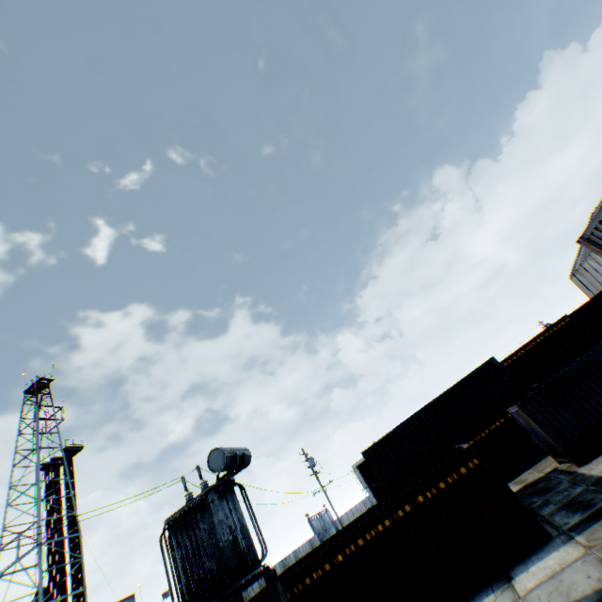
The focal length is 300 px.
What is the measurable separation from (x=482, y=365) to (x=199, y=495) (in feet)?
68.0

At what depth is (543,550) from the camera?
28.5ft

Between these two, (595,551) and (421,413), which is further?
(421,413)

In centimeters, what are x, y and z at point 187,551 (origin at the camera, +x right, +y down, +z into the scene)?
(-377, 833, 1001)

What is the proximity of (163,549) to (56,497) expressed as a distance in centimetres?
3262

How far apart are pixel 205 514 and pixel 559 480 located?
14.5 meters

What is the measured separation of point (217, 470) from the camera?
34.2ft

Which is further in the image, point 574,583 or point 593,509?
point 593,509

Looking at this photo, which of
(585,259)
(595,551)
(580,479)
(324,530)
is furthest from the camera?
(324,530)

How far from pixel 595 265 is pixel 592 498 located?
46.9 meters

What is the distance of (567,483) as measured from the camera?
470 inches

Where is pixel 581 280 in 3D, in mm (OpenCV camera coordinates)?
(42939, -3093, 46031)

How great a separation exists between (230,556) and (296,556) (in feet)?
157

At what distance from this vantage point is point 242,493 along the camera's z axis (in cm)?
1062

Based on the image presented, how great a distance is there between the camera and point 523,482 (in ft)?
52.0

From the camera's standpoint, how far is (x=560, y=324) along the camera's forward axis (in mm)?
28062

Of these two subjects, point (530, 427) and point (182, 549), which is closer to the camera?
point (182, 549)

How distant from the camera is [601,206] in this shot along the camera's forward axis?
8.79m

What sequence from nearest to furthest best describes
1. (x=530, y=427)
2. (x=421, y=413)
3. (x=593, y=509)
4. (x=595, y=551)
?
(x=595, y=551)
(x=593, y=509)
(x=530, y=427)
(x=421, y=413)

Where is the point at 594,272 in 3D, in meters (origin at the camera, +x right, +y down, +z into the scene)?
(41.75, -4.07, 42.75)

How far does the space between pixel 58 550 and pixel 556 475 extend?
46.0 meters

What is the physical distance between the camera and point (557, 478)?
13.1 m

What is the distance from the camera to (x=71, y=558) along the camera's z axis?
99.6ft
